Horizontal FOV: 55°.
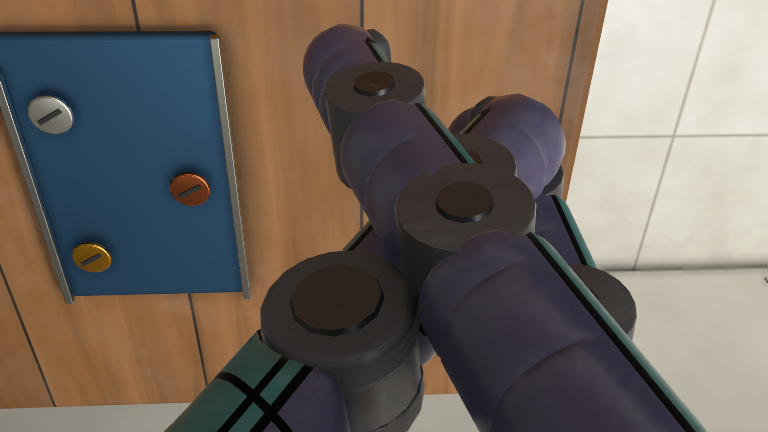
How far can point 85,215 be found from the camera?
531 mm

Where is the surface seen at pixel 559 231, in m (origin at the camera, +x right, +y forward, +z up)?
(0.019, 0.080, -0.002)

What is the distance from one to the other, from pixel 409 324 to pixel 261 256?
1.725ft

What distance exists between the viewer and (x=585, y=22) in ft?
1.554

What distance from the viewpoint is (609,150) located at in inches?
58.92

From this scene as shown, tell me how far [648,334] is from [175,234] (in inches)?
48.40

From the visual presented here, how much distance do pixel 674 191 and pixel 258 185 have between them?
1.257 meters

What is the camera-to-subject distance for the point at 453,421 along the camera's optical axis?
52.77 inches

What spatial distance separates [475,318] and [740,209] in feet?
5.714

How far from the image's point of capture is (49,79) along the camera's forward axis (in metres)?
0.465

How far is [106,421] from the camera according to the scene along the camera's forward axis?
4.349ft

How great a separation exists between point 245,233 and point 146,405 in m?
0.925

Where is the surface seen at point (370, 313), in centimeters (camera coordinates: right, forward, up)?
(-0.1, 6.0, -0.8)

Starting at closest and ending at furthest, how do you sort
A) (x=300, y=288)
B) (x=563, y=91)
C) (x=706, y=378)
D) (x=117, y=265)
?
(x=300, y=288)
(x=563, y=91)
(x=117, y=265)
(x=706, y=378)

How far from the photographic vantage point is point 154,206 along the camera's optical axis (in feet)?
1.736

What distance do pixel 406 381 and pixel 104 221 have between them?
1.688 ft

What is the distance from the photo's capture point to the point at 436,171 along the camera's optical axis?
0.064 metres

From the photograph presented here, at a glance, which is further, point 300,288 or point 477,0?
point 477,0

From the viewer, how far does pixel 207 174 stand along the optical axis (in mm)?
515

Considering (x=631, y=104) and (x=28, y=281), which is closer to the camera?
(x=28, y=281)

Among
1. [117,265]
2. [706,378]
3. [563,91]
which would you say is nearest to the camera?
[563,91]

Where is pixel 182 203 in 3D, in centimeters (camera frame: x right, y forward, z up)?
(-14.2, 51.6, 0.9)
